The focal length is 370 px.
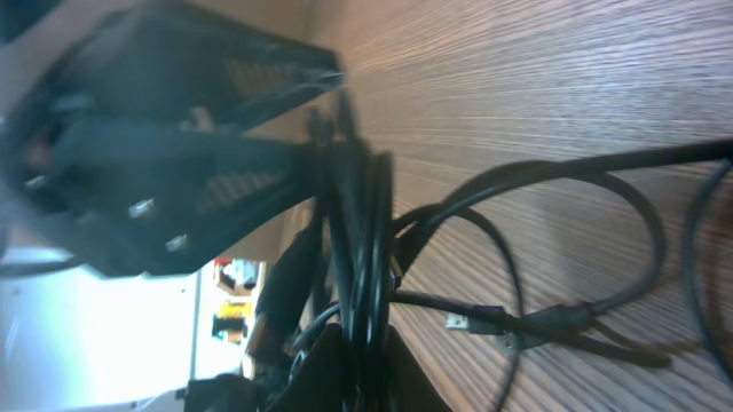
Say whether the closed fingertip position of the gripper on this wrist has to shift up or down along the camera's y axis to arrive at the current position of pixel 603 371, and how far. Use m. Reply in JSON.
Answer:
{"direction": "down", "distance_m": 0.034}

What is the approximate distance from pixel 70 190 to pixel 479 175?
0.666ft

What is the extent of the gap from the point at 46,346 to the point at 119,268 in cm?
267.5

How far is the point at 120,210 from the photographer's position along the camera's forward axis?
0.115 metres

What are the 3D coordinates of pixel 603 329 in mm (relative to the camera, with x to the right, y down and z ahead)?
(100, 52, 153)

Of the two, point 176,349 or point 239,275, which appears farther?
point 176,349

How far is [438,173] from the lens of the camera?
277 mm

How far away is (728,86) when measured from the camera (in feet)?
0.396

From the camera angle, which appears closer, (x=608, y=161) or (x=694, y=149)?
(x=694, y=149)

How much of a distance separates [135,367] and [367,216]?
2713mm

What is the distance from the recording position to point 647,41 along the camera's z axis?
0.145m

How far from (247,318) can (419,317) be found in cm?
214.1

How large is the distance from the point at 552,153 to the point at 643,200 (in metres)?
0.049

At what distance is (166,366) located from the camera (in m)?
2.271

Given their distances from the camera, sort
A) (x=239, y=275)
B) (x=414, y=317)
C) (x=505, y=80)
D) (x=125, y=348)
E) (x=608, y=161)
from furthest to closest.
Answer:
(x=125, y=348)
(x=239, y=275)
(x=414, y=317)
(x=505, y=80)
(x=608, y=161)

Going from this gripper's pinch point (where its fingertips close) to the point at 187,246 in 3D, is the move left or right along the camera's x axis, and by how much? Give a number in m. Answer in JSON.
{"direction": "left", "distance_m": 0.061}

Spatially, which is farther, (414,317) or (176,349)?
(176,349)

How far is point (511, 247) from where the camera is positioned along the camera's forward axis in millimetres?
203

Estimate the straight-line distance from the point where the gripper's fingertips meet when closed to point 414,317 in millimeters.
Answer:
210

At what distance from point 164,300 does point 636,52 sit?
99.01 inches

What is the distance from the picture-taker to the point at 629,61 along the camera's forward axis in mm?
151

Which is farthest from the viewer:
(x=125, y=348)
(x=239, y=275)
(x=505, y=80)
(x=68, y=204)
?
(x=125, y=348)

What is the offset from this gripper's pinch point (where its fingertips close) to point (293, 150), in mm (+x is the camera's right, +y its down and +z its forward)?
(-21, -52, 21)

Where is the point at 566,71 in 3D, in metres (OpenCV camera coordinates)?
(0.099, -0.065, 0.179)

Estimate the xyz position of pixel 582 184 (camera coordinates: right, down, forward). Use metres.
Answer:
(0.099, -0.009, 0.166)

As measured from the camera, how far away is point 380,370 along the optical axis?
77 millimetres

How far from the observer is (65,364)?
210.2 cm
